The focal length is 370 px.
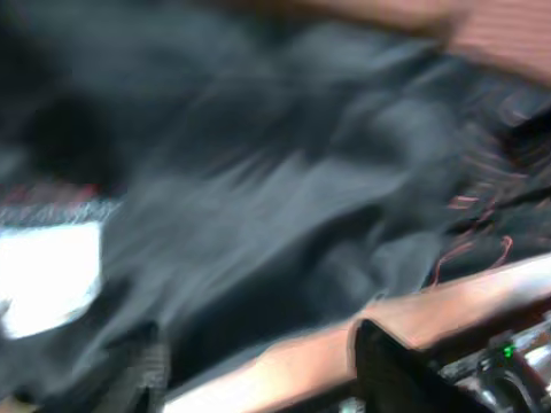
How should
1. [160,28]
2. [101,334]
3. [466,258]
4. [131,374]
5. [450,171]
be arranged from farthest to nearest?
1. [466,258]
2. [450,171]
3. [101,334]
4. [160,28]
5. [131,374]

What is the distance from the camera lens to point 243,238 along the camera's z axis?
167mm

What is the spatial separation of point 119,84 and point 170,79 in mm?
14

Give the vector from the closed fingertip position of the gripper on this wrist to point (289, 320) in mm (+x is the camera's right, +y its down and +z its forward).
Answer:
(13, 33, 125)

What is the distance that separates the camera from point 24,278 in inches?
5.05

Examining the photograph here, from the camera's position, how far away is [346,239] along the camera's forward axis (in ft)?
0.678

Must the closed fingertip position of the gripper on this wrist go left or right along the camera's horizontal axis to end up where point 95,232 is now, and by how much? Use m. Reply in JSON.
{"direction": "left", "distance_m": 0.059}

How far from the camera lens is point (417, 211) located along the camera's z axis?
22.2 centimetres

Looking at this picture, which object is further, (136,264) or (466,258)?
(466,258)

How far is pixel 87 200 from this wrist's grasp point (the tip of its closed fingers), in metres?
0.072

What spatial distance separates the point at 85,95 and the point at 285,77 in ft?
0.204

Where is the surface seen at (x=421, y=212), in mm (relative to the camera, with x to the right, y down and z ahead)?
(87, 4, 225)

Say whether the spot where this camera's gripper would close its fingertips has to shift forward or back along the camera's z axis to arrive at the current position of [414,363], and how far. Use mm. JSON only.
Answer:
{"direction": "back", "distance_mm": 22}

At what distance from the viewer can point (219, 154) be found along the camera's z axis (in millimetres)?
133

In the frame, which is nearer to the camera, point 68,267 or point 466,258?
point 68,267

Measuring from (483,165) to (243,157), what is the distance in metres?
0.157

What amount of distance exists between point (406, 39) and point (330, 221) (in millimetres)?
89

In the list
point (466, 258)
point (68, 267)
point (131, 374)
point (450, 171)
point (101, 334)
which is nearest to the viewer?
point (131, 374)

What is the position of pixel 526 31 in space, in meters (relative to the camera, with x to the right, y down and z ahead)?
(0.108, -0.075, 0.164)

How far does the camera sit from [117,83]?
102 mm

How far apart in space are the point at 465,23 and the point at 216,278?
148 mm

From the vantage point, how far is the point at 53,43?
0.089m

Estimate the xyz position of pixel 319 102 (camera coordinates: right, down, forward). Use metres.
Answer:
(0.016, -0.038, 0.139)

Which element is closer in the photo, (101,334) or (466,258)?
(101,334)

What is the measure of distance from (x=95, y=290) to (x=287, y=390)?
0.238 metres

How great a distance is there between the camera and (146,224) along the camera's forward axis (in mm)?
139

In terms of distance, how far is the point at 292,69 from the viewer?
0.406 feet
